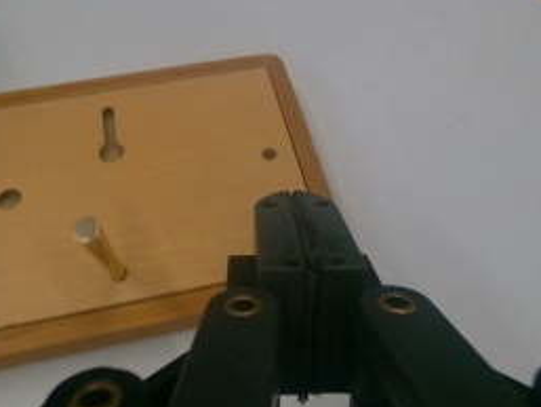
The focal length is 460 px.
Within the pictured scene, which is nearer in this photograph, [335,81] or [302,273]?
[302,273]

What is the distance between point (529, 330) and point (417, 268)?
0.05 m

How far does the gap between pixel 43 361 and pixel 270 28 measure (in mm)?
204

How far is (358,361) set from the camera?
7.6 centimetres

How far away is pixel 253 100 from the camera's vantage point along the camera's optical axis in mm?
220

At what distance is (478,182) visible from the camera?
22.3 centimetres

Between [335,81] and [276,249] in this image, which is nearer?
[276,249]

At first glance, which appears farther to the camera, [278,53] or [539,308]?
[278,53]

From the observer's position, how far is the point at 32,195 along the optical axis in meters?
0.19

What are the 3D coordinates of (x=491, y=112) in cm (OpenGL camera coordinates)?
(11.6, 4.8, -24.4)

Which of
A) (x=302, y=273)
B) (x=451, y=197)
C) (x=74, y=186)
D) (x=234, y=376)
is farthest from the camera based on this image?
(x=451, y=197)

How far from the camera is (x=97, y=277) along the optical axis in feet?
0.56

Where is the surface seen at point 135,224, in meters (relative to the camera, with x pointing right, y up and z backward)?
(-0.054, -0.008, -0.182)

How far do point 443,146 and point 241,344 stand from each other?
19.8 cm

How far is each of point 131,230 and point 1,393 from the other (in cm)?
7.5

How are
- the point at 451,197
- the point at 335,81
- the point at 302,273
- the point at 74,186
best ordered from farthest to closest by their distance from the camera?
the point at 335,81
the point at 451,197
the point at 74,186
the point at 302,273

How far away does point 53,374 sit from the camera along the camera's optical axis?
168 mm

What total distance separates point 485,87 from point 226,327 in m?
0.24

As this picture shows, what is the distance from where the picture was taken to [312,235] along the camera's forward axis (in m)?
0.09

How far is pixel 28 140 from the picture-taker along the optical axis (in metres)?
0.20

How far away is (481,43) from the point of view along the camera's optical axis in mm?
269

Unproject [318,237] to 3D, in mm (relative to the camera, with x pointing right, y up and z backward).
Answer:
(9, -6, -88)

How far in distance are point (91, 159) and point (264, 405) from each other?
16.9cm
